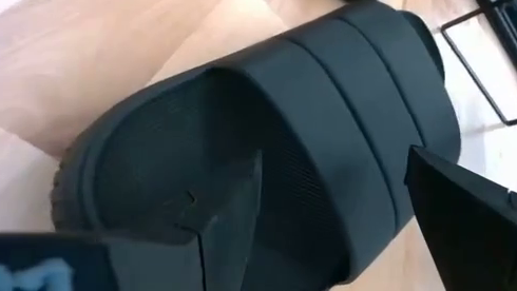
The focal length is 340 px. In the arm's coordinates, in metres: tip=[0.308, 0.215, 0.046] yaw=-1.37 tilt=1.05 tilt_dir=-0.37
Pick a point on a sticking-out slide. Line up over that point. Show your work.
Sticking-out slide: pixel (323, 100)
Where the gripper would land: (319, 162)
Error right in the picture ≈ -0.001 m
Error up in the picture ≈ 0.022 m
Picture right, in the arm's axes = (cos(yaw), sin(yaw)) = (cos(-1.37), sin(-1.37)) = (0.199, -0.980)
Picture up, in the arm's axes = (-sin(yaw), cos(yaw)) = (0.980, 0.199)
Move = error right × picture right + error up × picture up = -0.001 × (0.199, -0.980) + 0.022 × (0.980, 0.199) = (0.021, 0.005) m
Goal = tip + move = (0.308, 0.215) + (0.021, 0.005) = (0.329, 0.220) m
Distance to move = √(0.021² + 0.005²) = 0.022 m
Already lined up (within 0.02 m)? 0.022 ≥ 0.02, so no
